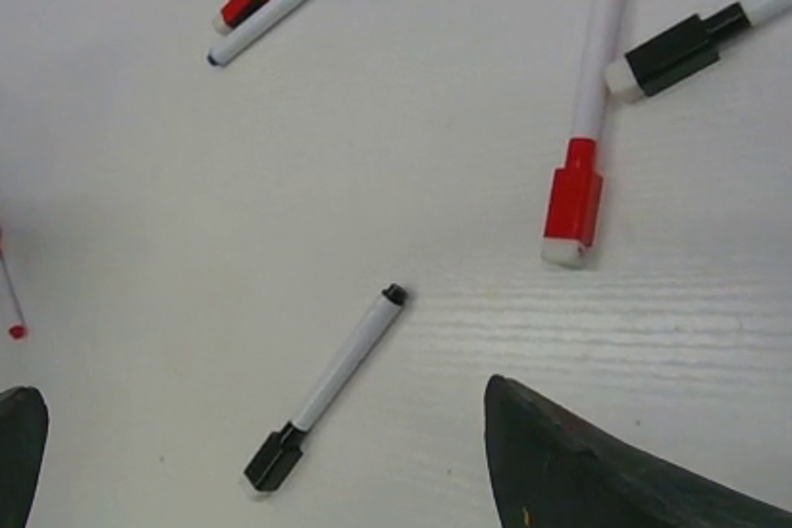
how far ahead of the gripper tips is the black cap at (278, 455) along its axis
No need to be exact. approximately 0.07 meters
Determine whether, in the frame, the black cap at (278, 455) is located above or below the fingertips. below
